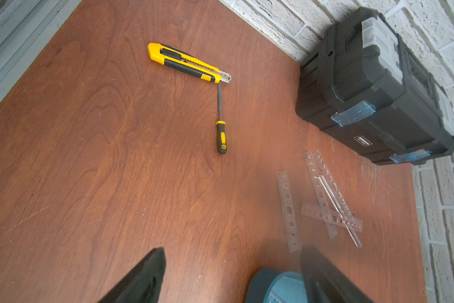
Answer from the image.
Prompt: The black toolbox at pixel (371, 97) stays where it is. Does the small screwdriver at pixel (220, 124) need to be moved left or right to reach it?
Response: Right

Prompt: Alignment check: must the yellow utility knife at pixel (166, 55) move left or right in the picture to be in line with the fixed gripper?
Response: Right

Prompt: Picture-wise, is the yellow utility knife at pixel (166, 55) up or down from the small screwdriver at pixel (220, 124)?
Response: Up

